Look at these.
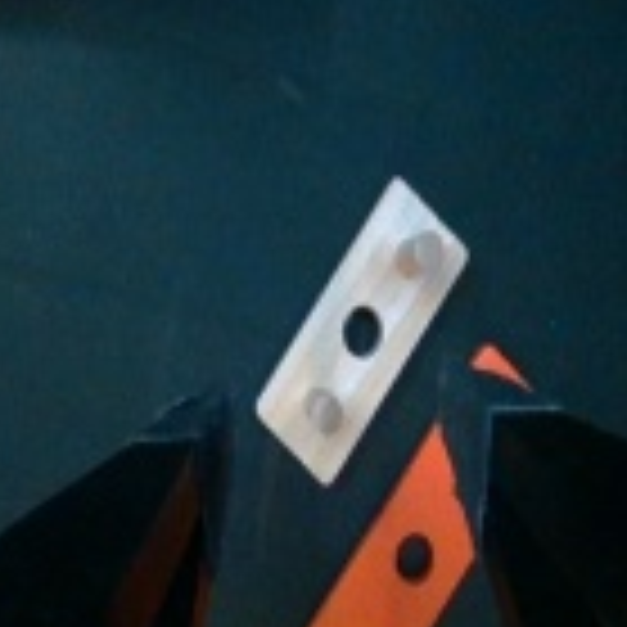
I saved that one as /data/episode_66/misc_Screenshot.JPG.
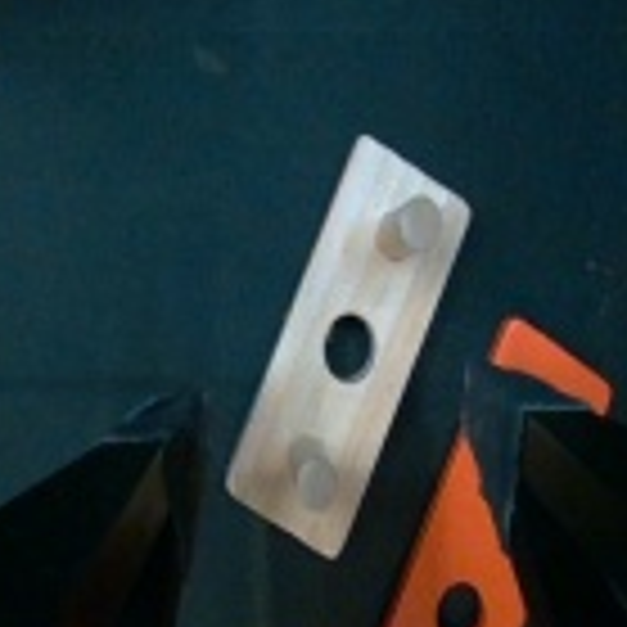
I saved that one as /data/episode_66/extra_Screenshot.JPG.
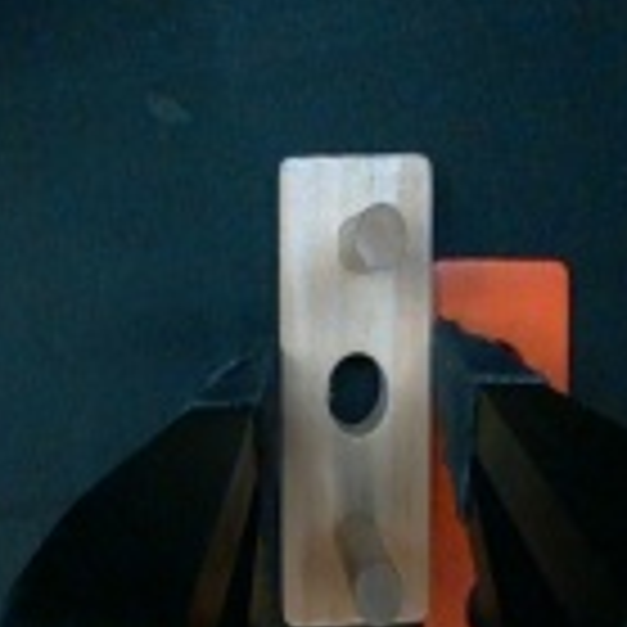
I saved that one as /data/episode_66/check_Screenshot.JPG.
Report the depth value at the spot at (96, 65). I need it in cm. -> 15.0 centimetres.
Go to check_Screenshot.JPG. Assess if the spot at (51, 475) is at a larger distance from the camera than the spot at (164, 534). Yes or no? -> Yes.
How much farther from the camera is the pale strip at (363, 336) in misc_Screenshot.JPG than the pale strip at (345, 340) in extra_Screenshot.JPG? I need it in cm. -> 5.0 centimetres.
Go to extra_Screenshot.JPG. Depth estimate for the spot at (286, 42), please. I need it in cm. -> 18.5 centimetres.
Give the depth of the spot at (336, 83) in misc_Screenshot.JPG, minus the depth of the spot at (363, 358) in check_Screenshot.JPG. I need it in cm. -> 8.6 centimetres.
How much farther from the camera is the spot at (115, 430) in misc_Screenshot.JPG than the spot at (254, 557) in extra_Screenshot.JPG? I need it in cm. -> 4.8 centimetres.
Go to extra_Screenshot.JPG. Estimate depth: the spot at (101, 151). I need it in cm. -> 18.3 centimetres.
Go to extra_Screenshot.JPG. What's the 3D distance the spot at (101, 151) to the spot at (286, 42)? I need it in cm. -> 5.2 centimetres.
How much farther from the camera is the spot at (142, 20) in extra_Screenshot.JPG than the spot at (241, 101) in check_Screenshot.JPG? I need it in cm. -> 3.2 centimetres.
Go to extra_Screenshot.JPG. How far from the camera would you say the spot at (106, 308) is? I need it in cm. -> 18.3 centimetres.
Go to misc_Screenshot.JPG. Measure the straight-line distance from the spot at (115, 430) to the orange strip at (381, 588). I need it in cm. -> 9.6 centimetres.
